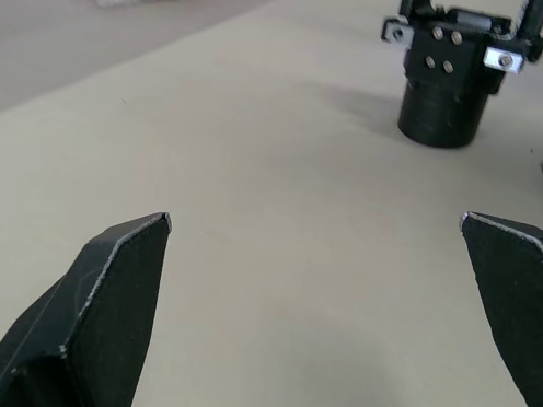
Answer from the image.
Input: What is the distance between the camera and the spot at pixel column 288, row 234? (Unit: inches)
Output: roughly 7.5 inches
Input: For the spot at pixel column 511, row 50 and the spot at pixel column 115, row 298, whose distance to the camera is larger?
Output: the spot at pixel column 511, row 50
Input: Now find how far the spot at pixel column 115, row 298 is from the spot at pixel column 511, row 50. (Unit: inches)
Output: roughly 8.5 inches
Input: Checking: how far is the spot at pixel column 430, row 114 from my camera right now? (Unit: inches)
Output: roughly 9.5 inches
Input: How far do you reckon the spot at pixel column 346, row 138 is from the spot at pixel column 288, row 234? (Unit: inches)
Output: roughly 3.7 inches
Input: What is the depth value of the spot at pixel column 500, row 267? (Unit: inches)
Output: roughly 3.3 inches
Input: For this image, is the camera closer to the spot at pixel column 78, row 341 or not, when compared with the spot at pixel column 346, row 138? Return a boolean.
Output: true
